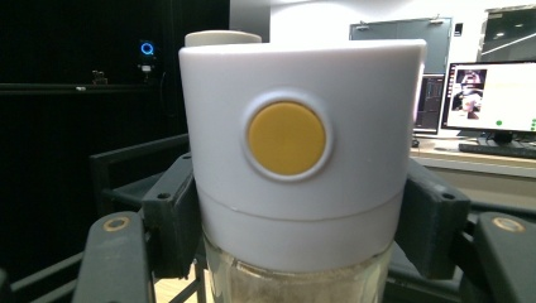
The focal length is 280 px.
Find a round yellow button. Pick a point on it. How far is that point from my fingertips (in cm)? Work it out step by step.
Where the fingertips would meet: pixel (289, 167), depth ~ 11.2 cm
Round yellow button: pixel (285, 131), depth ~ 5.5 cm
Ahead = object depth - fingertip depth = 5.5 - 11.2 = -5.7 cm
Right of the fingertips ~ -0.5 cm
Down from the fingertips ~ -1.0 cm
Straight-line distance = sqrt(ahead**2 + right**2 + down**2) = sqrt((-5.7)**2 + (-0.5)**2 + (-1.0)**2) = 5.8 cm
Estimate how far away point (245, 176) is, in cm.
6.1
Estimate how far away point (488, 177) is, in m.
1.20
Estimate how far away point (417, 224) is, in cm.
7.7
